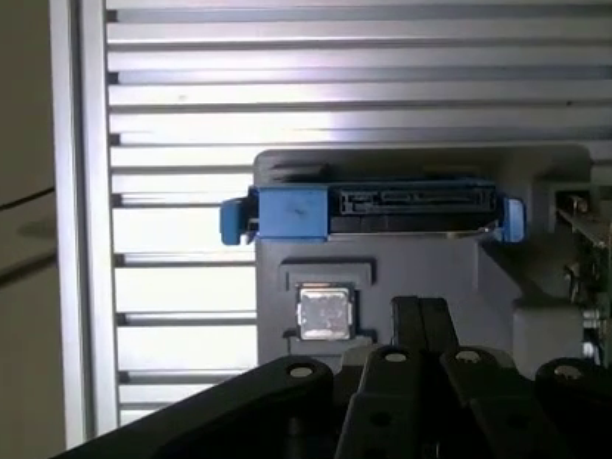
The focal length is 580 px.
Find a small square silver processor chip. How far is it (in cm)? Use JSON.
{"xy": [326, 309], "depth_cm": 36.5}
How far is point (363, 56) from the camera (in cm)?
37.6
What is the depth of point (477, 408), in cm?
9.2
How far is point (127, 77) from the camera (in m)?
0.377
